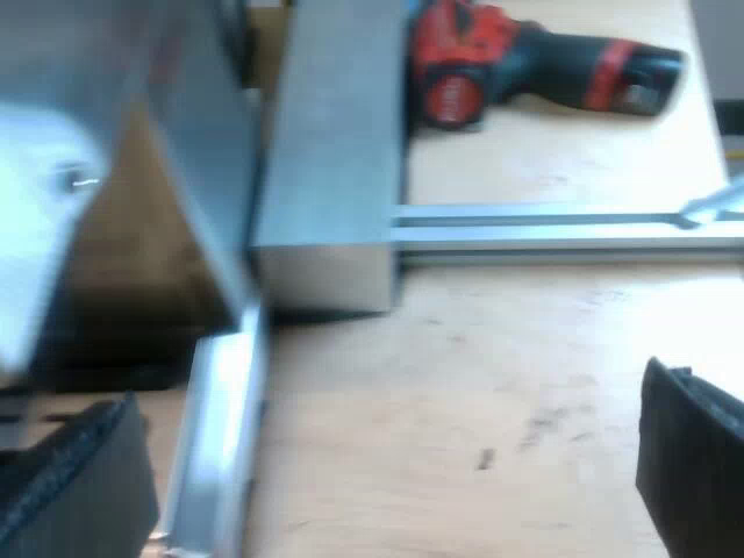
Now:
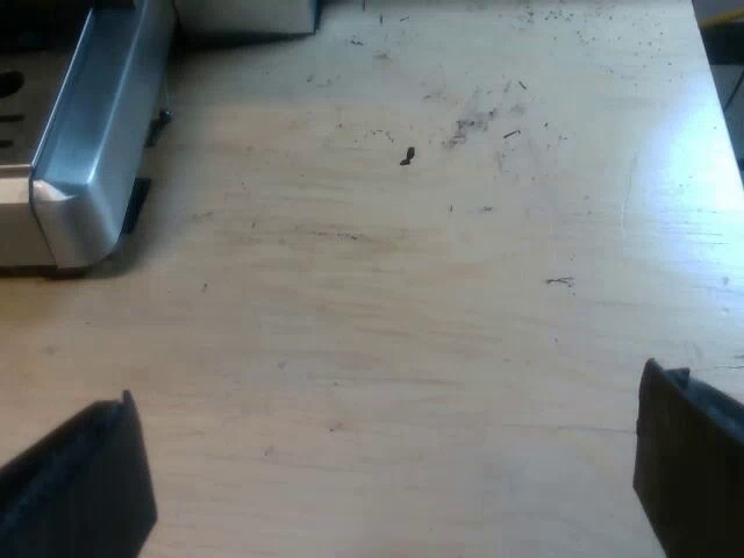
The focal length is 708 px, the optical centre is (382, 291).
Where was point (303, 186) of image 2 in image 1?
[392, 493]
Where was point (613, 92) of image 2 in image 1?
hidden
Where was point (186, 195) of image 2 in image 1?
[285, 498]
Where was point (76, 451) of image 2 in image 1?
on the gripper
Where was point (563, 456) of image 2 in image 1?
out of view
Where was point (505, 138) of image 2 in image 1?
[577, 447]
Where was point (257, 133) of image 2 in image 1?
[346, 425]
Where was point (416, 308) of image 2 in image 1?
out of view
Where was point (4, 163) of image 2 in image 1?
hidden
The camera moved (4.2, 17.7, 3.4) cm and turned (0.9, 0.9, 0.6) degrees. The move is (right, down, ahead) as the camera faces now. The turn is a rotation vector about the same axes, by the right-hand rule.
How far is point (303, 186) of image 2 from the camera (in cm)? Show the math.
In image 1: (392, 493)
Lens distortion: small
With the camera's turn undone = (392, 493) rotated by (-0.9, -0.9, -0.6) degrees = (383, 505)
Parallax in y = 505 - 186 = 319 px
Pixels from centre = 505 - 291 = 214 px
Depth = (focal length × move down - pixels from centre × move ahead) / parallax = (708 × 17.7 - 214 × 3.4) / 319 = (12531.6 - 727.6) / 319 = 11804 / 319 = 37.0 cm
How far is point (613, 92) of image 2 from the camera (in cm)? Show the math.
In image 1: hidden, so can't triangulate
Estimated depth ≈ 39.2 cm
